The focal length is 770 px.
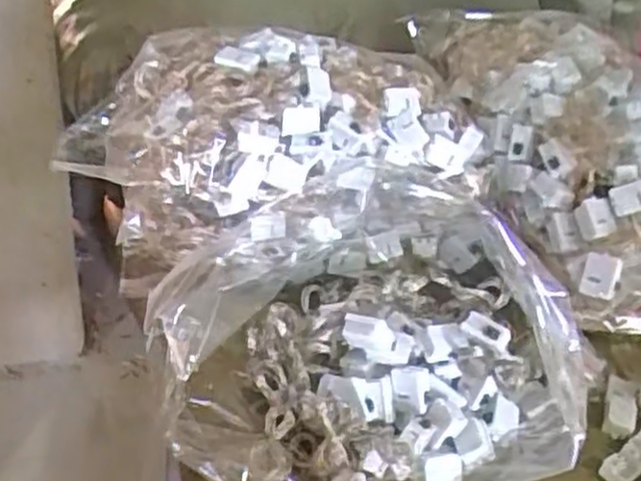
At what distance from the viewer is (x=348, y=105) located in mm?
495

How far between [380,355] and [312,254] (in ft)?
0.381

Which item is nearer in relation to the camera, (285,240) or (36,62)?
(285,240)

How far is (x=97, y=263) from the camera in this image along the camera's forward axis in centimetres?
155.4

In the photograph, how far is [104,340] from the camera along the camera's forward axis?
4.768 ft

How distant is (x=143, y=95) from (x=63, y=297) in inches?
32.12

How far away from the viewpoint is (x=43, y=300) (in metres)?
1.234

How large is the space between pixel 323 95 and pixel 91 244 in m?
1.131

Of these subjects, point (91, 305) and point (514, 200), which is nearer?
point (514, 200)

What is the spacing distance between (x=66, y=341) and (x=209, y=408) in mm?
968

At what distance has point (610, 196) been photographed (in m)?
0.504

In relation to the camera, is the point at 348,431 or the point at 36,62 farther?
the point at 36,62

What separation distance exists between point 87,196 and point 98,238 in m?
0.099

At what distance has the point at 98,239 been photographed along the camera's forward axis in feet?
4.899

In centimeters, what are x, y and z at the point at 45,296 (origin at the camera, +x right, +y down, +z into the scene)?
(-45.4, 9.2, 123.2)

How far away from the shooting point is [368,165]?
0.503m

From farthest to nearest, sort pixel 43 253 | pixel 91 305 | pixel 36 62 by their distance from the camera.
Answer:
pixel 91 305 > pixel 43 253 > pixel 36 62

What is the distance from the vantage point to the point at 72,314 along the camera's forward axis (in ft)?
4.204

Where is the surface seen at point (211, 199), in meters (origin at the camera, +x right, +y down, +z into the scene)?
(-0.070, -0.026, 0.494)

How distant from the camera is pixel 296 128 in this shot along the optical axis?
0.488 m

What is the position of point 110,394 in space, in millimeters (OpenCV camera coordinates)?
(-369, 270, 1312)

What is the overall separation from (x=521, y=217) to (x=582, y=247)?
4.8cm

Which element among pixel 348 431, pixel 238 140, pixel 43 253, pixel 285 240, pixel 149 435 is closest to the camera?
pixel 348 431
